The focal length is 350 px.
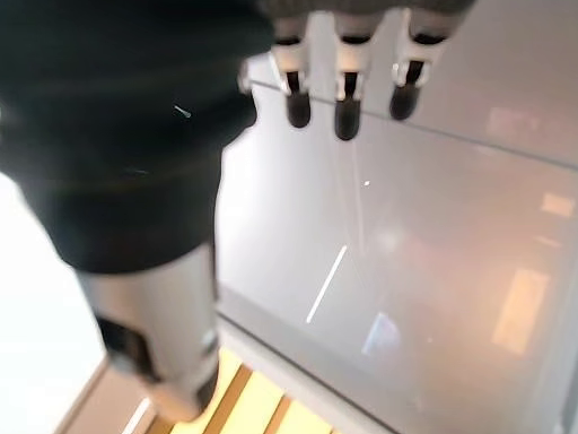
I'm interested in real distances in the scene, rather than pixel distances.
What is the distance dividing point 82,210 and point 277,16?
0.055 m

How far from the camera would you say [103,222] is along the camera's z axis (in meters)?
0.063

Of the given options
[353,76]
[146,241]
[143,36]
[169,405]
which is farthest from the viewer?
[353,76]

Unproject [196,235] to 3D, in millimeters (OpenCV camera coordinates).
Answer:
(-18, 4, 72)

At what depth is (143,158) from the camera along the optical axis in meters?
0.058

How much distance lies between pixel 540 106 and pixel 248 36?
2.255 ft

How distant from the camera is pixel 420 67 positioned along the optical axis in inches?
5.42

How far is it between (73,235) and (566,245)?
1.953ft

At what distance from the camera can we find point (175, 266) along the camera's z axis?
0.238ft

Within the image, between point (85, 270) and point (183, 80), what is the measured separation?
4.1 cm

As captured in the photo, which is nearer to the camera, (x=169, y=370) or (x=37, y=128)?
(x=37, y=128)

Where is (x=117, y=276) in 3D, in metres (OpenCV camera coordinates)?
(-0.033, 0.011, 0.070)

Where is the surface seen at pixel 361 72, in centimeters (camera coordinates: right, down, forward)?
(3.2, -6.3, 15.5)

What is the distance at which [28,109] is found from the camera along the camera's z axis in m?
0.051

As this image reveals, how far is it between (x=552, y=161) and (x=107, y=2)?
0.657 meters

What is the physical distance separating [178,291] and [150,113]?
38 mm

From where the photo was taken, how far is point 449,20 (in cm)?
9.4

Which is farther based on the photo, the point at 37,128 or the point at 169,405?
the point at 169,405

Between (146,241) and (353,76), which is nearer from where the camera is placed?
(146,241)

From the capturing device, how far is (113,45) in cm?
4.6

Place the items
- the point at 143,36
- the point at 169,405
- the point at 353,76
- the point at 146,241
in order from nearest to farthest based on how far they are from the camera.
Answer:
the point at 143,36 < the point at 146,241 < the point at 169,405 < the point at 353,76

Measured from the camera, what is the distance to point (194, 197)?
6.6 cm

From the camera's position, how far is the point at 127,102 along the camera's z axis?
5.2cm
